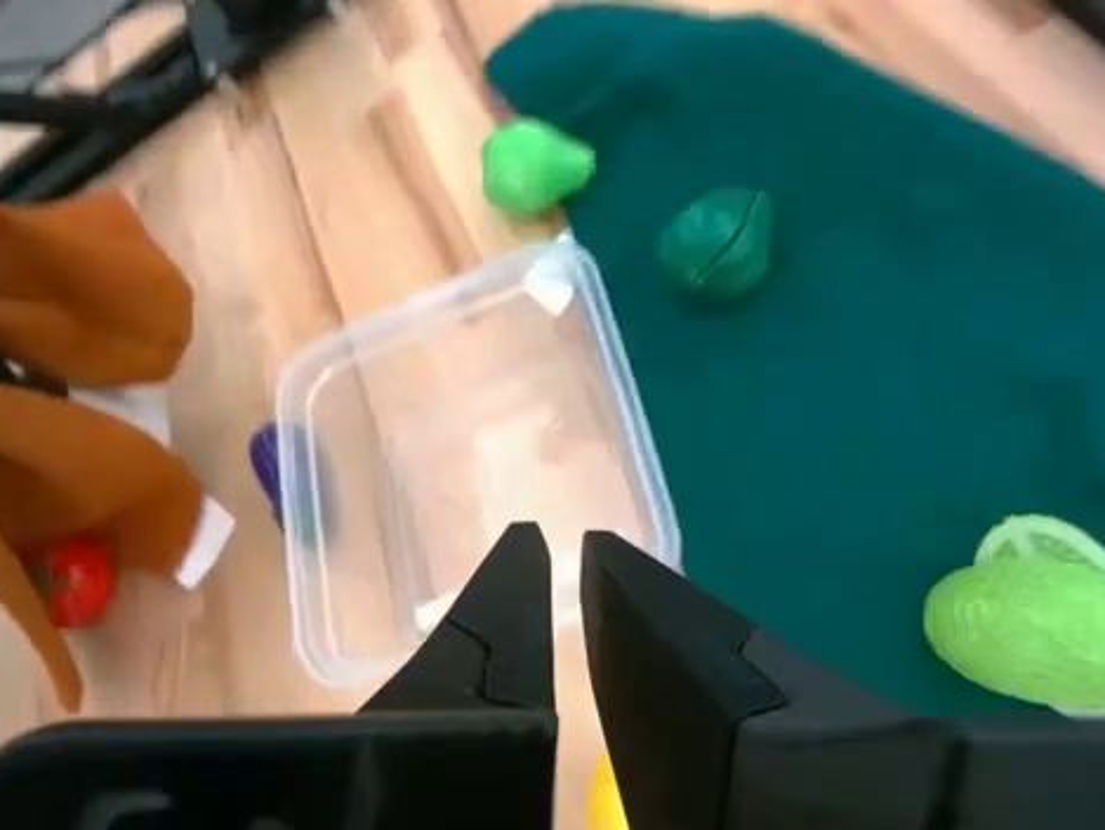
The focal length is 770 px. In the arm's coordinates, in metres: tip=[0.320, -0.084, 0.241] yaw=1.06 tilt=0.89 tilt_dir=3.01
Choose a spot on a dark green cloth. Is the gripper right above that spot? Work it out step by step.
Dark green cloth: at (967, 373)
Where the gripper would land: (753, 715)
Error right in the picture ≈ 0.105 m
Error up in the picture ≈ 0.127 m
Picture right, in the arm's axes = (cos(yaw), sin(yaw)) = (cos(1.06), sin(1.06)) = (0.489, 0.872)
Picture up, in the arm's axes = (-sin(yaw), cos(yaw)) = (-0.872, 0.489)
Move = error right * picture right + error up * picture up = 0.105 * (0.489, 0.872) + 0.127 * (-0.872, 0.489) = (-0.059, 0.154) m
Goal = tip + move = (0.320, -0.084) + (-0.059, 0.154) = (0.261, 0.070) m
Length of the move = sqrt((-0.059)^2 + 0.154^2) = 0.165 m
Lined up (within 0.02 m)? 0.165 >= 0.02, so no
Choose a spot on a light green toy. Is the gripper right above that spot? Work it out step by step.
Light green toy: at (1040, 621)
Where the gripper would land: (753, 715)
Error right in the picture ≈ 0.098 m
Error up in the picture ≈ 0.022 m
Picture right, in the arm's axes = (cos(yaw), sin(yaw)) = (cos(1.06), sin(1.06)) = (0.489, 0.872)
Picture up, in the arm's axes = (-sin(yaw), cos(yaw)) = (-0.872, 0.489)
Move = error right * picture right + error up * picture up = 0.098 * (0.489, 0.872) + 0.022 * (-0.872, 0.489) = (0.029, 0.096) m
Goal = tip + move = (0.320, -0.084) + (0.029, 0.096) = (0.349, 0.012) m
Length of the move = sqrt(0.029^2 + 0.096^2) = 0.100 m
Lined up (within 0.02 m)? 0.100 >= 0.02, so no
